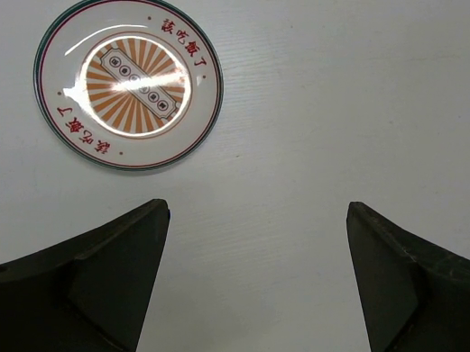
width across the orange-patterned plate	182 millimetres
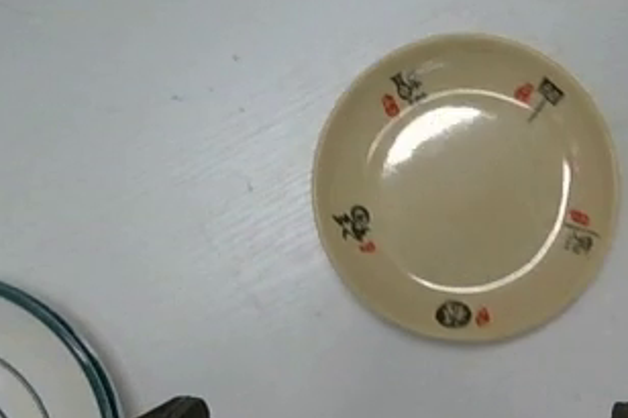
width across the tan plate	154 millimetres
